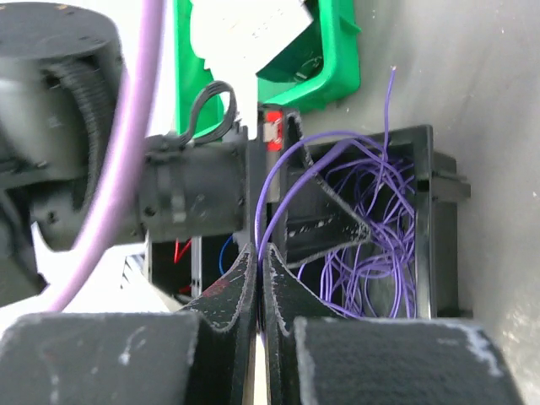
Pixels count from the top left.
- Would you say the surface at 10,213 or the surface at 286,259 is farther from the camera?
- the surface at 286,259
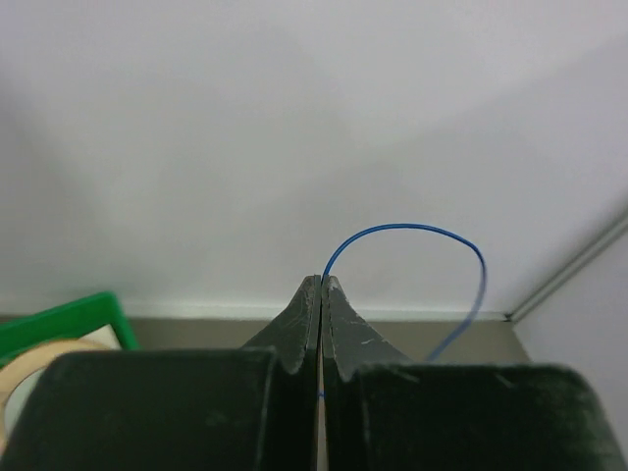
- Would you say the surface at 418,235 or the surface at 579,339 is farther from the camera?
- the surface at 579,339
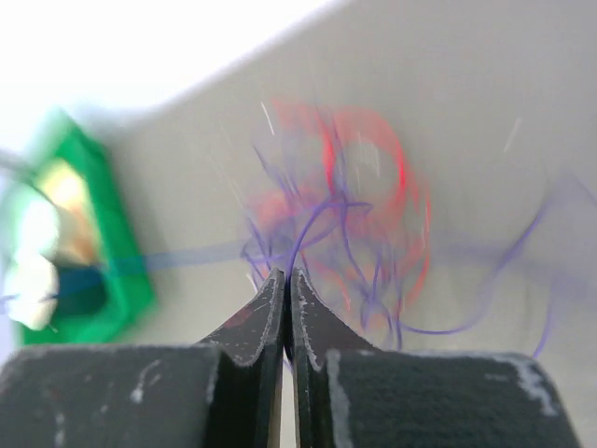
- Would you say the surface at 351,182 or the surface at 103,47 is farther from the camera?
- the surface at 103,47
